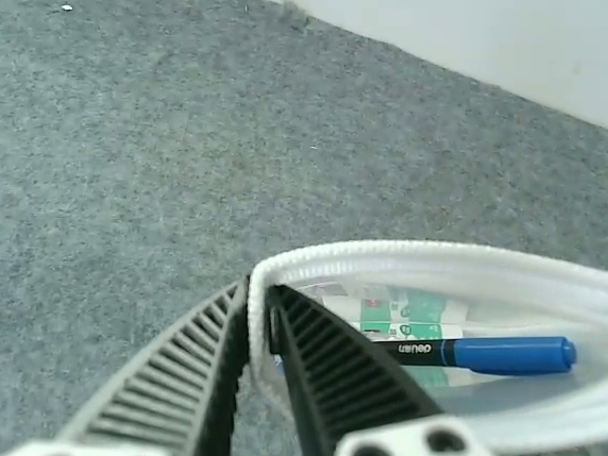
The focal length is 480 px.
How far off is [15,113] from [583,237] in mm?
414

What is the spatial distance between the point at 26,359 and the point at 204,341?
0.22 metres

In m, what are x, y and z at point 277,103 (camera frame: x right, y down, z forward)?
(-0.020, -0.096, 0.372)

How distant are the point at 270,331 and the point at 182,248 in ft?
0.65

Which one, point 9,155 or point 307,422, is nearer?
point 307,422

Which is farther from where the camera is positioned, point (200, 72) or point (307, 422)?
point (200, 72)

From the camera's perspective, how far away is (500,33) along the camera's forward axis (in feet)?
1.30

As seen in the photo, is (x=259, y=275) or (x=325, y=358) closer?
(x=325, y=358)

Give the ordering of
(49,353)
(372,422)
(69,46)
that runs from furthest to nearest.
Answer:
(69,46), (49,353), (372,422)

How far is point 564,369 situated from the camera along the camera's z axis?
14.9 cm

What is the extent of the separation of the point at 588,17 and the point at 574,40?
0.02 m

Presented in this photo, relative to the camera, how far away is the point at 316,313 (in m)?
0.12

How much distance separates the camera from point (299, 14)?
1.374ft

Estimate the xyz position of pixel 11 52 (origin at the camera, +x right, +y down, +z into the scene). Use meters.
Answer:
(-0.226, -0.135, 0.374)

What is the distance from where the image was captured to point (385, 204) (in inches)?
13.27

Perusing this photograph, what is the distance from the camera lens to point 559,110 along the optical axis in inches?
15.51

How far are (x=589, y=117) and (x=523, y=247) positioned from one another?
0.479ft

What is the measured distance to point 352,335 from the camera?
0.11 m

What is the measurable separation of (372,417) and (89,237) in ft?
0.89

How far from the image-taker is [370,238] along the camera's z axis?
1.062ft

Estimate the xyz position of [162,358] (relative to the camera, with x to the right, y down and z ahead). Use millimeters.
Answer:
(-30, 28, 103)

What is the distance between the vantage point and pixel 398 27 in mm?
408

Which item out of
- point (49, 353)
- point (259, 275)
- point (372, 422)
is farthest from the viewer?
point (49, 353)
